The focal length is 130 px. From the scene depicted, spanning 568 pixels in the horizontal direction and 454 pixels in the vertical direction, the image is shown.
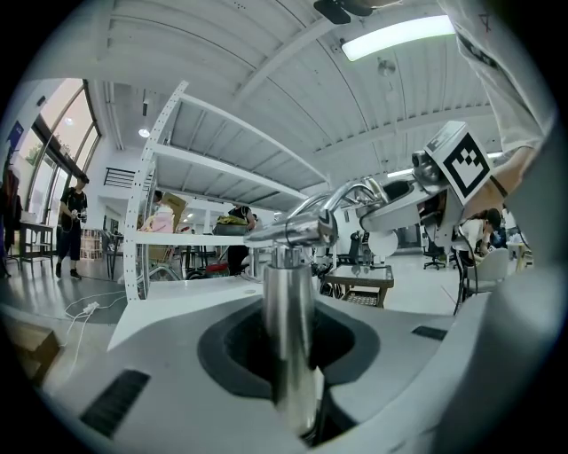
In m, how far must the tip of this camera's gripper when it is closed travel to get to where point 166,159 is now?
0.85

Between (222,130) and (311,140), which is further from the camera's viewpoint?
(311,140)

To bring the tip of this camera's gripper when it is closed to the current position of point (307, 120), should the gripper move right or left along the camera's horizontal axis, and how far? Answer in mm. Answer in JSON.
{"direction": "right", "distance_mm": 373}

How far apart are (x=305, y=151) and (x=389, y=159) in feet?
7.11

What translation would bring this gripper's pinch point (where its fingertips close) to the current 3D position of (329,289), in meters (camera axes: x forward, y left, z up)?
(1.633, -0.646, -0.863)

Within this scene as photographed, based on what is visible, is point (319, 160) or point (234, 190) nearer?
point (234, 190)

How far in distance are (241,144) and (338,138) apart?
2048 mm

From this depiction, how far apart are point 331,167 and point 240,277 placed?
3.35 m

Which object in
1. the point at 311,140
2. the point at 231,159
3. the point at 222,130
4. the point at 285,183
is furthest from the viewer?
the point at 311,140

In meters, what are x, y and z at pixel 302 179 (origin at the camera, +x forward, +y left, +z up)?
(1.774, -0.254, 0.630)

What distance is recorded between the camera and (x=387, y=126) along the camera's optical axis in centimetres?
163.2

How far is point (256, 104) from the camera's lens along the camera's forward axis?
1474mm

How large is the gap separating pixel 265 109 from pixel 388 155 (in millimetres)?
2883

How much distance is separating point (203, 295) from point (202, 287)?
0.47m

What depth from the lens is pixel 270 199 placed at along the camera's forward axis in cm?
130.4

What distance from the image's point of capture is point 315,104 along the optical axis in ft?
4.87

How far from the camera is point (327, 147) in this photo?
2446 millimetres

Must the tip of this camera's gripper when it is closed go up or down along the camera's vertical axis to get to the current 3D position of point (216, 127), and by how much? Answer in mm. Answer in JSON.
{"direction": "up", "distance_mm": 790}

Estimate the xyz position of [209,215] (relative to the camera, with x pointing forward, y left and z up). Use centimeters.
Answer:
(548.8, 330.9, 45.7)

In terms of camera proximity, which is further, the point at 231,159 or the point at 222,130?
the point at 231,159

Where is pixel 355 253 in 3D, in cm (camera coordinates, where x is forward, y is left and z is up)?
(259.2, -150.9, -58.8)

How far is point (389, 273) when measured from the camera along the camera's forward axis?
1.04m

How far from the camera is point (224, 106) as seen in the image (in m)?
1.28

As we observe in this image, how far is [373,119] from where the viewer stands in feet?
5.24

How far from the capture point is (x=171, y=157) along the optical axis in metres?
0.49

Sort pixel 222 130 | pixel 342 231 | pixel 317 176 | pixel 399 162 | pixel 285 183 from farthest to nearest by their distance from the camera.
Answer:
pixel 342 231
pixel 399 162
pixel 285 183
pixel 317 176
pixel 222 130

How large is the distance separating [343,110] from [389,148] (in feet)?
5.19
